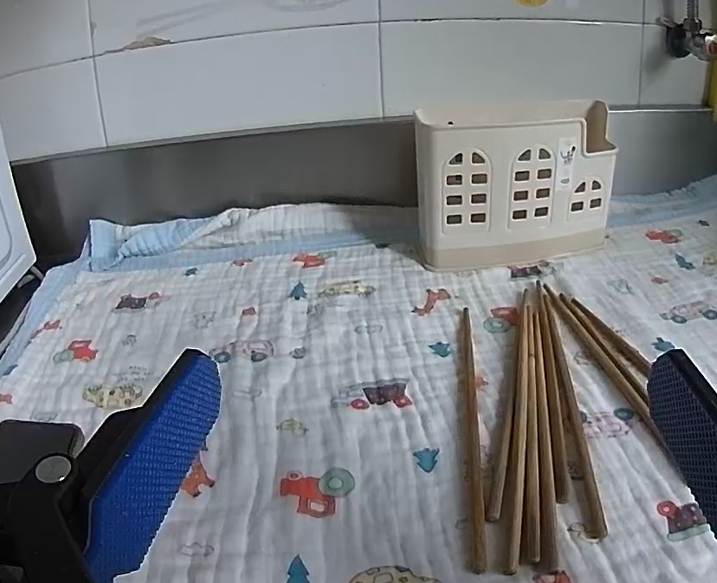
<question>Between the surface at <366, 321> and the surface at <573, 382>, which is nearer the lens?</question>
<answer>surface at <573, 382></answer>
<question>Let me know the depth of the surface at <266, 476>. (in metres) Leave out the unit.</question>
<answer>0.311</answer>
<question>Compute the depth of the surface at <397, 430> in camera coordinates. (in metres) Leave out the unit.</question>
<answer>0.337</answer>
<question>Estimate the real-world distance between the surface at <240, 254> and the surface at <333, 415>. (in metres) Leave out the unit.</question>
<answer>0.257</answer>
